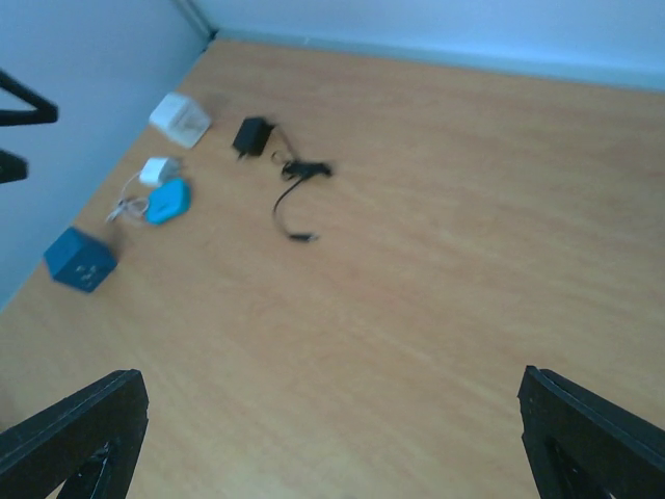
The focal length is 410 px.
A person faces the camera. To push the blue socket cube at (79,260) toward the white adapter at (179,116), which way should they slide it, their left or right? Left.
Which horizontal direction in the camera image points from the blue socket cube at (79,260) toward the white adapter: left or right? Right.
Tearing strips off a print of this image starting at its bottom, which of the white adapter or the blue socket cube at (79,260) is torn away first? The blue socket cube.
